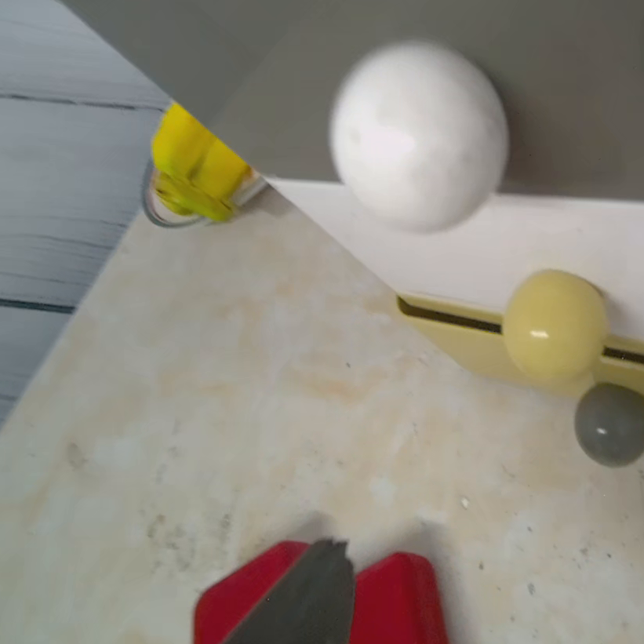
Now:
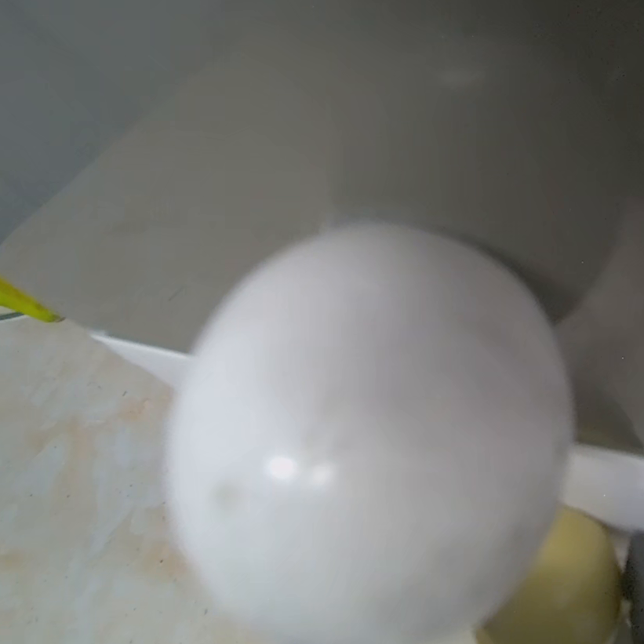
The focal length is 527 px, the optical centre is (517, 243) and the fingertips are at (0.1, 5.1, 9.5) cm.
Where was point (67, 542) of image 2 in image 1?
[251, 377]
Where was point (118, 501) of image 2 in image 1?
[281, 349]
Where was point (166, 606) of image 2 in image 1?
[322, 414]
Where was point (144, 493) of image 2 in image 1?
[298, 343]
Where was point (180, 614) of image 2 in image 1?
[331, 419]
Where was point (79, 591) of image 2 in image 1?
[264, 407]
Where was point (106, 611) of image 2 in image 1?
[283, 419]
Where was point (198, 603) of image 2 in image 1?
[342, 412]
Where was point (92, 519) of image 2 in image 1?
[265, 362]
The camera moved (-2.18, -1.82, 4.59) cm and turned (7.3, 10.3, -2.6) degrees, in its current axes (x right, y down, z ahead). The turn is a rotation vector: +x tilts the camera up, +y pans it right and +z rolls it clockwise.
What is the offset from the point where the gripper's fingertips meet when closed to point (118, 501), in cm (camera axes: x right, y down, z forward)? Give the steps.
Same point in image 1: (281, 349)
Lens distortion: small, but non-square pixels can throw off triangulation
Depth by eye ≈ 24.9 cm
Right of the camera ≈ -18.9 cm
Down from the camera ≈ 11.3 cm
From the fingertips = (right, down, depth) - fingertips = (-18.9, 11.3, 24.9) - (0.1, 5.1, 9.5) = (-19.0, 6.2, 15.4) cm
Would closing now pinch that exact spot? no
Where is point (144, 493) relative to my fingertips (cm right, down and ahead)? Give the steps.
Same point in image 1: (298, 343)
Lens distortion: small, but non-square pixels can throw off triangulation
Depth by eye ≈ 24.8 cm
Right of the camera ≈ -17.6 cm
Down from the camera ≈ 10.9 cm
From the fingertips = (right, down, depth) - fingertips = (-17.6, 10.9, 24.8) - (0.1, 5.1, 9.5) = (-17.7, 5.8, 15.3) cm
Would closing now pinch that exact spot? no
